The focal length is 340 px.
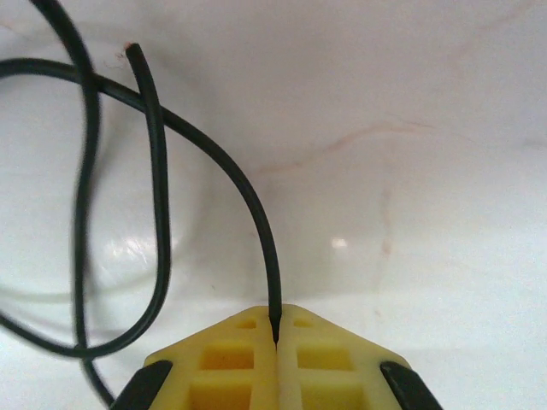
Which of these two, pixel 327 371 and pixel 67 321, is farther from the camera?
pixel 67 321

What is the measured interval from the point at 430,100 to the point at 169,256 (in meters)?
0.077

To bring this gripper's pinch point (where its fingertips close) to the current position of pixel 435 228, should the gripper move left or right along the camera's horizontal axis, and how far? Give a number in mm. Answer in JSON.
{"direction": "right", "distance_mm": 44}

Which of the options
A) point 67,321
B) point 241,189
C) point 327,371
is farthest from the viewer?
point 67,321

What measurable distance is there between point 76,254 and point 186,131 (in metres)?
0.050

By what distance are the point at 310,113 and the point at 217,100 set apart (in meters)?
0.022

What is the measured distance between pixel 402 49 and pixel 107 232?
0.289 ft

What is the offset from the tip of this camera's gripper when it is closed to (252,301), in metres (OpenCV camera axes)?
(-0.007, -0.004, 0.009)

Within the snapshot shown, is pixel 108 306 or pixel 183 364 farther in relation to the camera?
pixel 108 306

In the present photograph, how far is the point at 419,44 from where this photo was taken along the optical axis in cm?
7.5

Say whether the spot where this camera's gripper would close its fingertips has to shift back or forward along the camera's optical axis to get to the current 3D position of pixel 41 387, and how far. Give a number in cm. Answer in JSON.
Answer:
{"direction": "forward", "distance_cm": 2.3}

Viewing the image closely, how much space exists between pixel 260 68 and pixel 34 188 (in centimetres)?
6.6

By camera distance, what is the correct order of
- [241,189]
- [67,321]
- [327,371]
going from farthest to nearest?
1. [67,321]
2. [241,189]
3. [327,371]

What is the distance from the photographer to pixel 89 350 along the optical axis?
0.348 ft

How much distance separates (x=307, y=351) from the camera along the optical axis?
72mm

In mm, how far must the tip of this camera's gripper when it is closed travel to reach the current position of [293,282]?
13

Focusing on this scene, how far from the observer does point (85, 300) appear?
0.102 meters

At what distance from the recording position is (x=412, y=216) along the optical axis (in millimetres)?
92

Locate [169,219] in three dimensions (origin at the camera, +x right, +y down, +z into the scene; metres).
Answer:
(-0.027, 0.004, 0.088)

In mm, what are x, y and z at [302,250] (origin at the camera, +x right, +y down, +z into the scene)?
(9, 13, 96)

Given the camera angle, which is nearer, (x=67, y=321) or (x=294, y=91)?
(x=294, y=91)

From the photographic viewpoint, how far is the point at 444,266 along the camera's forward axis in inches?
3.89

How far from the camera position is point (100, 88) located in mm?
76

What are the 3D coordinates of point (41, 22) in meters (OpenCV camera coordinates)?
(-0.050, -0.039, 0.072)

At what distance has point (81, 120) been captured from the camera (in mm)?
80

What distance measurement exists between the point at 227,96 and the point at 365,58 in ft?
0.107

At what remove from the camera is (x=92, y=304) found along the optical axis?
0.337 ft
